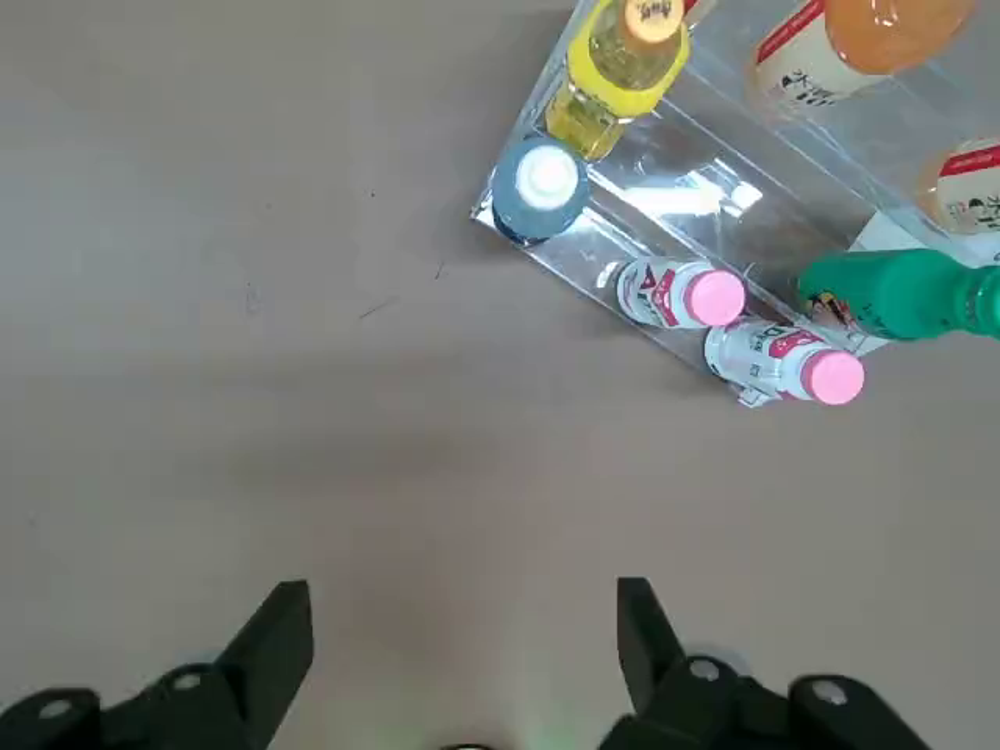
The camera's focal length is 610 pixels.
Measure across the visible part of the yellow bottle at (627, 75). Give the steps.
Actual span: about 5.9 cm
Opposite edges: (575, 38), (660, 99)
Span in pixels = sqrt((660 - 575)^2 + (99 - 38)^2) = 105 px
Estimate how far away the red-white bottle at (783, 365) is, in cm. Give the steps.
Actual span: about 5.7 cm
Opposite edges: (776, 397), (792, 328)
Span in pixels = sqrt((792 - 776)^2 + (397 - 328)^2) = 71 px
Depth = focal length * actual span / span in pixels = 610 * 5.7 / 71 = 49.0 cm
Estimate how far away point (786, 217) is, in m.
0.552
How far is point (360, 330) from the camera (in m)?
0.623
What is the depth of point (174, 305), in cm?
61.4
